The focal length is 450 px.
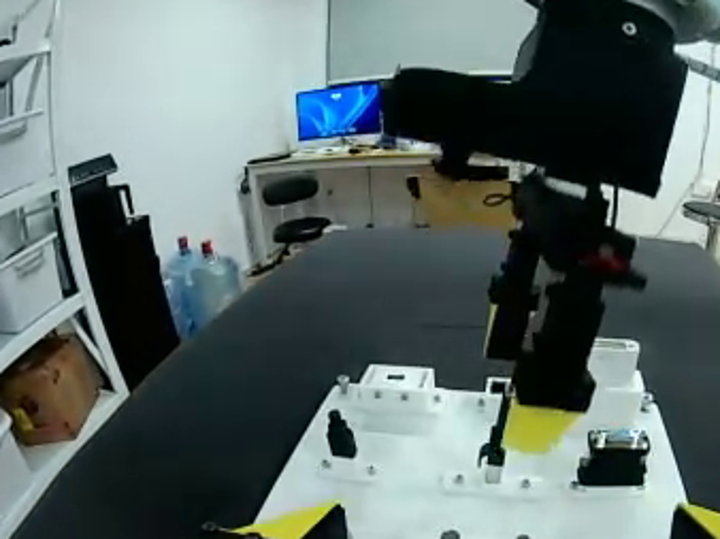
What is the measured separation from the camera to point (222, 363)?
1.446 feet

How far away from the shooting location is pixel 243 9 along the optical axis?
2383 mm

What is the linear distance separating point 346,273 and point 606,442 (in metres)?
0.47

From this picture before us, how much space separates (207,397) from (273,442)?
0.10m

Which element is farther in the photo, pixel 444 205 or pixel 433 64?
pixel 433 64

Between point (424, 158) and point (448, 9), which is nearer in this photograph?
point (424, 158)

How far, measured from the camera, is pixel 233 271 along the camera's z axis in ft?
6.94

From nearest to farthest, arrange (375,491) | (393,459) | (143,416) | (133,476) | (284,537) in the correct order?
(284,537) → (375,491) → (393,459) → (133,476) → (143,416)

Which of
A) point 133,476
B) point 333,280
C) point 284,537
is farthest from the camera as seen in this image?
point 333,280

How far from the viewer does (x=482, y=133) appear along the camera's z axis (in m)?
0.16

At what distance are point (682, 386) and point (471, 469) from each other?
198mm

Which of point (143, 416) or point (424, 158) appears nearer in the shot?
point (143, 416)

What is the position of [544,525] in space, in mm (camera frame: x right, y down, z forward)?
(91, 135, 194)

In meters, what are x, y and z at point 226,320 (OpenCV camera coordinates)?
(-0.168, 0.056, 0.542)

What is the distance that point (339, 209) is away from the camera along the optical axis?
3.22 metres

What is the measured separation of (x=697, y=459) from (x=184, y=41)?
2606mm

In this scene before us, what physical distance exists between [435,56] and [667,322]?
115.58 inches

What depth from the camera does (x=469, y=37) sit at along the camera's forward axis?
273.3 cm

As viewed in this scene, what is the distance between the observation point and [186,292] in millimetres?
1998

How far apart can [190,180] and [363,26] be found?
1691mm

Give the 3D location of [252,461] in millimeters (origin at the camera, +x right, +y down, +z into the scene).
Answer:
(-84, 129, 296)

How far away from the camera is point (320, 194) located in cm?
322.3

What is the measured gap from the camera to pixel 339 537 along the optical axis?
100 mm
